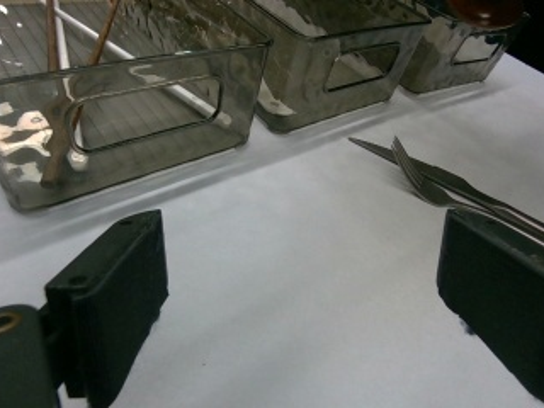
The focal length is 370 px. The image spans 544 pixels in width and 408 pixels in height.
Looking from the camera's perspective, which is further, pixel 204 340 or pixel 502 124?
pixel 502 124

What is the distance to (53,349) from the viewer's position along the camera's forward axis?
2.42 inches

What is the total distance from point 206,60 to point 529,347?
180mm

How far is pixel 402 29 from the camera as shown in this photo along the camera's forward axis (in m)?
0.28

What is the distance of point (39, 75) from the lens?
0.15 metres

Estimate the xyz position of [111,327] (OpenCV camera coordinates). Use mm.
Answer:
(-30, 23, 68)

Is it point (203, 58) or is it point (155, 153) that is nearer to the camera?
point (203, 58)

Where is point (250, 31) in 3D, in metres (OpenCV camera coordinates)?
(-0.013, -0.106, 0.227)

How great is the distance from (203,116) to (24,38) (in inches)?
6.51

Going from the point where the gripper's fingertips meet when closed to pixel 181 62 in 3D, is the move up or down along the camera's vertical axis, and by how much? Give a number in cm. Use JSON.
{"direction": "up", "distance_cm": 7.8}

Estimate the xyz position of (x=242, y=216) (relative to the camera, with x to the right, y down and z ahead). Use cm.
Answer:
(-1.8, 0.8, 22.1)

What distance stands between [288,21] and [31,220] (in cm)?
35.9

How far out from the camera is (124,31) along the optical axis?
0.34 metres

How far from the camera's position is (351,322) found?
7.43 inches

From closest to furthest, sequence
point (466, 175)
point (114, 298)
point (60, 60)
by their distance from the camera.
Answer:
point (114, 298)
point (60, 60)
point (466, 175)

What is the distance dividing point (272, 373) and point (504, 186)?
0.25 meters

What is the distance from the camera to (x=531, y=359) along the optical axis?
69 mm

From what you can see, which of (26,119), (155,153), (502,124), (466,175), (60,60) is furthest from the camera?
(502,124)

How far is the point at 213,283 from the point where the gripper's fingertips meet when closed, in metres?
0.09

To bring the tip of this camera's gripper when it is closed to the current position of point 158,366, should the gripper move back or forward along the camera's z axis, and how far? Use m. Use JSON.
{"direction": "forward", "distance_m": 0.042}

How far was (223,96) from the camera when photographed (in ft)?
0.71

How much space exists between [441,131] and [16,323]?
0.35m

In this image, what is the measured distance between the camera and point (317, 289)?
197 mm

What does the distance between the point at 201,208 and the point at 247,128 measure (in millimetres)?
69

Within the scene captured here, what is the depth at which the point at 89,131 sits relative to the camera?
0.24 meters

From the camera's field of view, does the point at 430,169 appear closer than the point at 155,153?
No

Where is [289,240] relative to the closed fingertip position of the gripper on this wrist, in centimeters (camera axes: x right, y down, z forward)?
(0.0, 1.4, 10.3)
